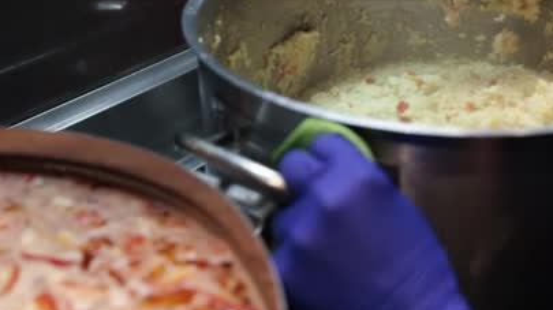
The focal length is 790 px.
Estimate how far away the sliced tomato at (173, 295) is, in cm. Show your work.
Edge pixels: (142, 300), (197, 292)
Real size ≈ 3.5 cm
Apparent size = √((197 - 142)² + (300 - 292)²) = 56 px
Depth = focal length × real size / apparent size = 790 × 3.5 / 56 = 49.4 cm
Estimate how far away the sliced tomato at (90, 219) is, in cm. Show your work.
Edge pixels: (75, 216), (106, 220)
Real size ≈ 2.2 cm
Apparent size = √((106 - 75)² + (220 - 216)²) = 31 px
Depth = focal length × real size / apparent size = 790 × 2.2 / 31 = 56.1 cm
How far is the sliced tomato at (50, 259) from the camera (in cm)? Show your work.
Edge pixels: (21, 256), (80, 263)
Real size ≈ 4.0 cm
Apparent size = √((80 - 21)² + (263 - 256)²) = 59 px
Depth = focal length × real size / apparent size = 790 × 4.0 / 59 = 53.6 cm
